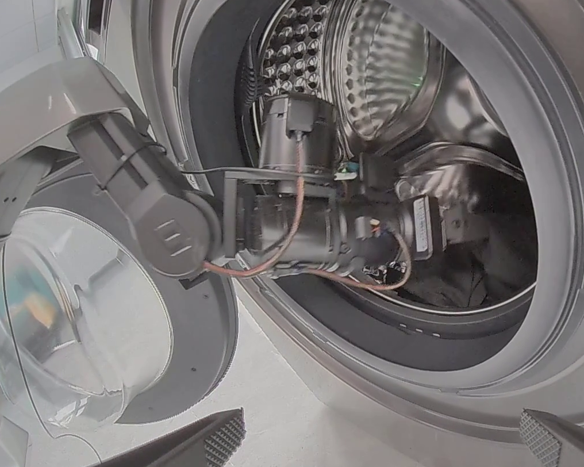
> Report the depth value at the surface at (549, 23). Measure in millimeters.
Around 52 mm.
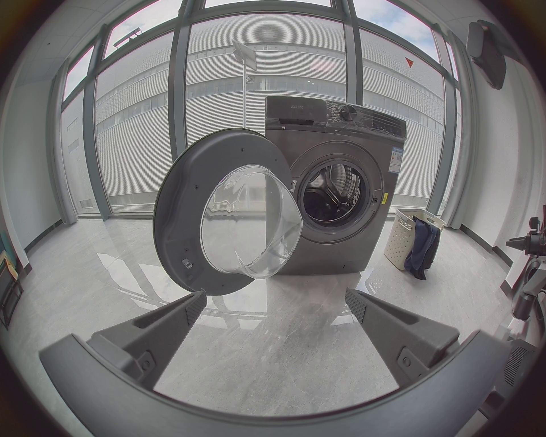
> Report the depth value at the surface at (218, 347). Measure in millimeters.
Around 437 mm.
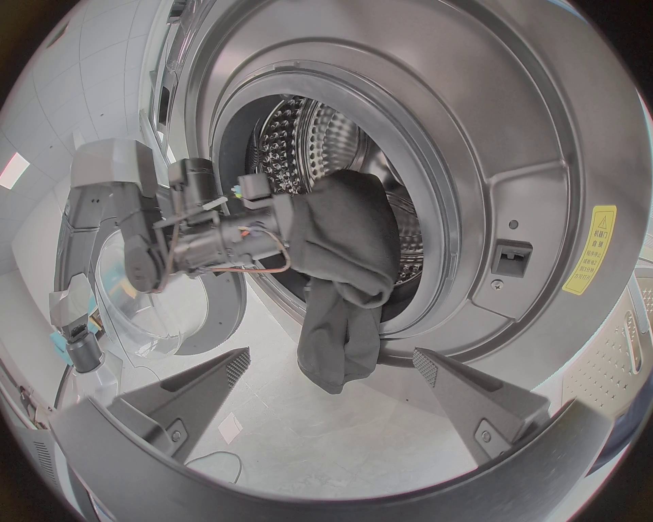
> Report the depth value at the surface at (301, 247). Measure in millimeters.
Around 146 mm.
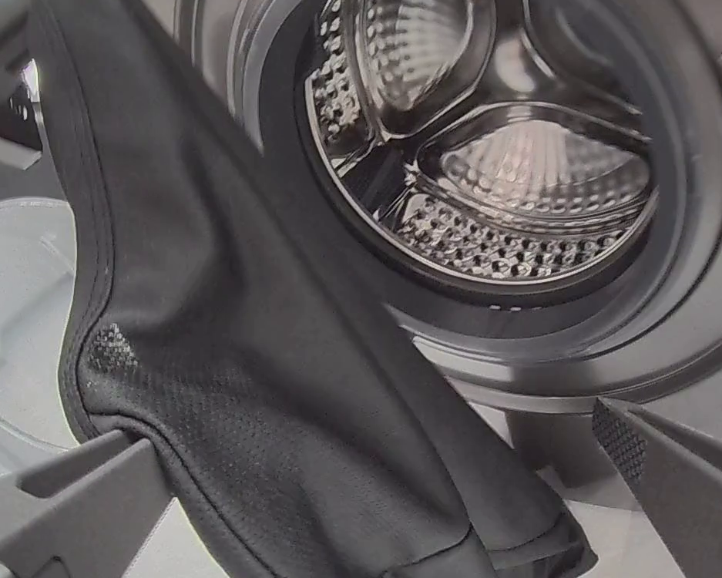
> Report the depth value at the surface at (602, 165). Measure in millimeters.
Around 434 mm.
